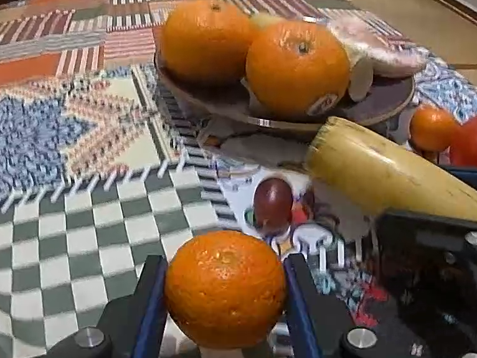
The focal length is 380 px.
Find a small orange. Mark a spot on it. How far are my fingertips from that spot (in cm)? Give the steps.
Where the fingertips would meet: at (227, 268), depth ≈ 13.1 cm
Small orange: at (225, 282), depth ≈ 10.0 cm
Forward = object depth − fingertip depth = 10.0 − 13.1 = -3.1 cm
Right of the fingertips ≈ -0.1 cm
Down from the fingertips ≈ -0.4 cm
Total distance = √(forward² + right² + down²) = √((-3.1)² + (-0.1)² + (-0.4)²) = 3.1 cm
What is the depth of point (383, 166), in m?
0.156
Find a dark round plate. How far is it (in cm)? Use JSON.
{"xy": [387, 97], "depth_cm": 25.4}
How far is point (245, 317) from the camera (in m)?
0.098
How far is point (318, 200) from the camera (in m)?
0.198
